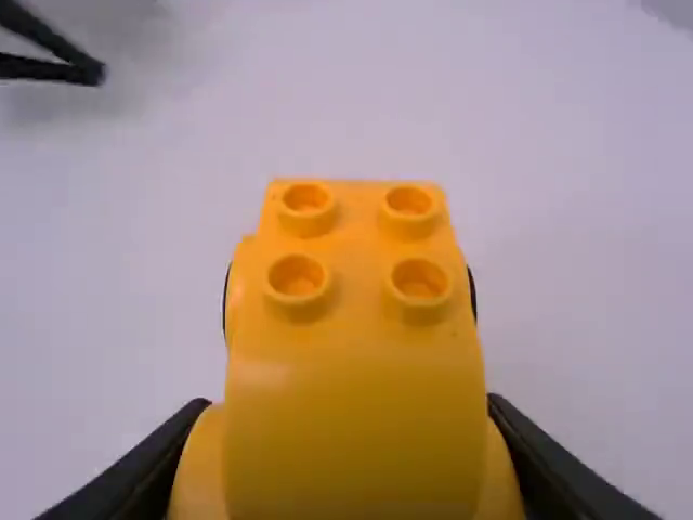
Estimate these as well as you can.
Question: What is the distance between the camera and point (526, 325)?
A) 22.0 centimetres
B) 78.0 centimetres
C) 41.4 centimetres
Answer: A

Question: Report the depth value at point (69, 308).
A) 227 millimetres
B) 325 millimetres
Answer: A

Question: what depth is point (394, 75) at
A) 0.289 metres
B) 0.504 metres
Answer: A

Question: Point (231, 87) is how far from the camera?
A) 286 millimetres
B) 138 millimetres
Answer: A

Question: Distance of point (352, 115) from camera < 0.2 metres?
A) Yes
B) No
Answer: B

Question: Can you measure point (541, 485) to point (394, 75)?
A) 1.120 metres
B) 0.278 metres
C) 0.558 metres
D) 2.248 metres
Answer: B

